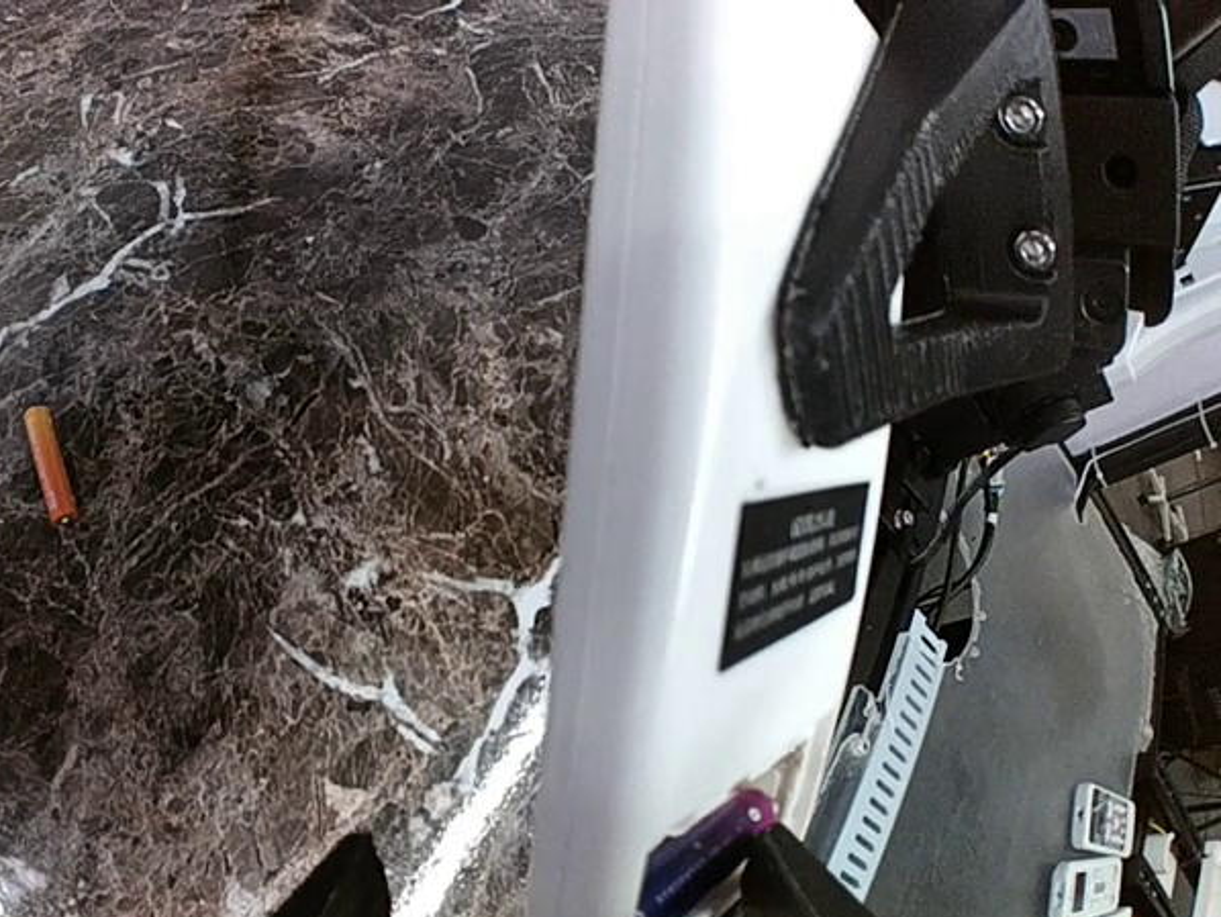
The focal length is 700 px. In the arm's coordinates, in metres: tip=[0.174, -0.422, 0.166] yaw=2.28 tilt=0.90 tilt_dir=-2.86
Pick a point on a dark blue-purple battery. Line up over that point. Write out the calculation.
Dark blue-purple battery: at (687, 866)
Going straight down, the gripper lands at: (567, 864)
Gap right in the picture ≈ 0.008 m
Gap up in the picture ≈ 0.001 m
Picture right, in the arm's axes = (cos(yaw), sin(yaw)) = (cos(2.28), sin(2.28)) = (-0.651, 0.759)
Picture up, in the arm's axes = (-sin(yaw), cos(yaw)) = (-0.759, -0.651)
Move = gap right · picture right + gap up · picture up = 0.008 · (-0.651, 0.759) + 0.001 · (-0.759, -0.651) = (-0.006, 0.005) m
Goal = tip + move = (0.174, -0.422) + (-0.006, 0.005) = (0.168, -0.417) m
Distance to move = √((-0.006)² + 0.005²) = 0.008 m
Lined up before moving (within 0.02 m)? 0.008 < 0.02, so yes
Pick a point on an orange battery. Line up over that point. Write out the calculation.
Orange battery: at (39, 423)
Going straight down, the gripper lands at: (567, 864)
Gap right in the picture ≈ -0.129 m
Gap up in the picture ≈ 0.114 m
Picture right, in the arm's axes = (cos(yaw), sin(yaw)) = (cos(2.28), sin(2.28)) = (-0.651, 0.759)
Picture up, in the arm's axes = (-sin(yaw), cos(yaw)) = (-0.759, -0.651)
Move = gap right · picture right + gap up · picture up = -0.129 · (-0.651, 0.759) + 0.114 · (-0.759, -0.651) = (-0.003, -0.172) m
Goal = tip + move = (0.174, -0.422) + (-0.003, -0.172) = (0.171, -0.594) m
Distance to move = √((-0.003)² + (-0.172)²) = 0.172 m
Lined up before moving (within 0.02 m)? 0.172 ≥ 0.02, so no
